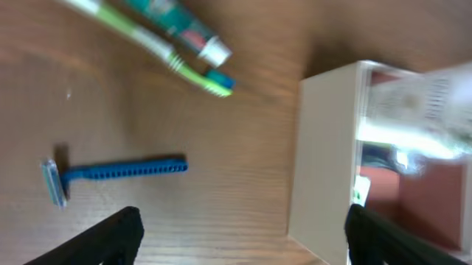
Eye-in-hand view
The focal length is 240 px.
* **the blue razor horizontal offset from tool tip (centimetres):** left 12.1
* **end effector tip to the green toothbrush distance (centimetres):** 20.5
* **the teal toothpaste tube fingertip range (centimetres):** 20.3
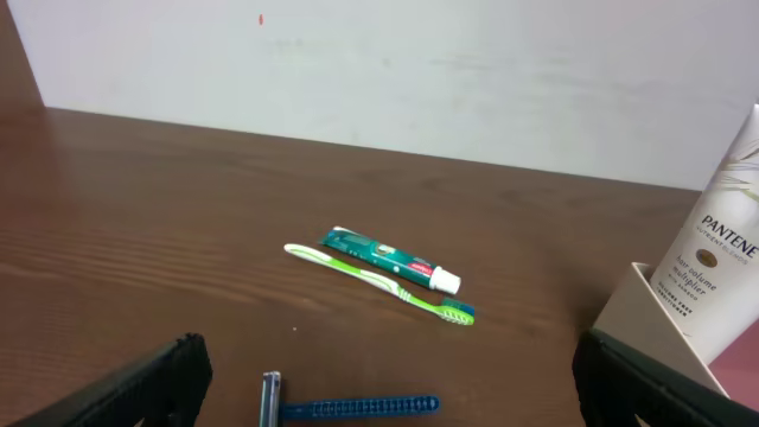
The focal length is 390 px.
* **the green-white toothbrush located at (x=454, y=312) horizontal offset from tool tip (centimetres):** right 6.1
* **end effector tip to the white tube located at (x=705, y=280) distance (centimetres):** 24.6
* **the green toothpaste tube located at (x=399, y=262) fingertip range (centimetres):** 26.1
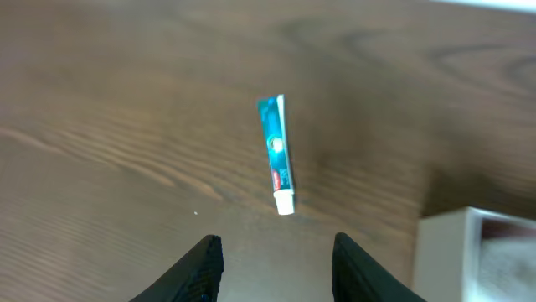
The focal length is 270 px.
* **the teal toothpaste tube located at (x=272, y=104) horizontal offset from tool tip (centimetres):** right 0.3
